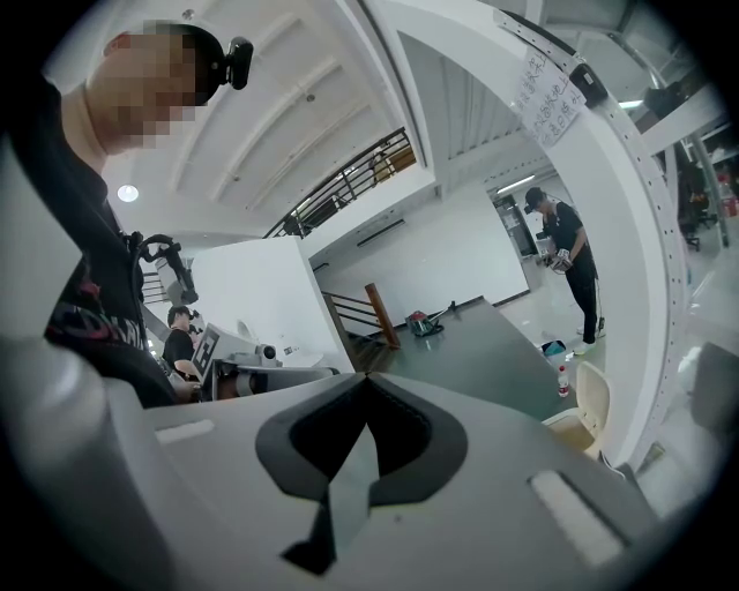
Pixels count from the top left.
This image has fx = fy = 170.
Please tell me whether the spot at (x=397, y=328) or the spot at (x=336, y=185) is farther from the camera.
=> The spot at (x=397, y=328)
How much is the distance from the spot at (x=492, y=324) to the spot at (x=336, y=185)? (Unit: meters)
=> 3.84 meters
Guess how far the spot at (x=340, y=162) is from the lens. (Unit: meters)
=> 5.62 meters
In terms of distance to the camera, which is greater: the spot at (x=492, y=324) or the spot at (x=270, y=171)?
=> The spot at (x=270, y=171)
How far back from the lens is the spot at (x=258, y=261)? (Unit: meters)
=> 2.04 meters
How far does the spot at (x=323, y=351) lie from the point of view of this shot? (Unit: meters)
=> 1.79 meters
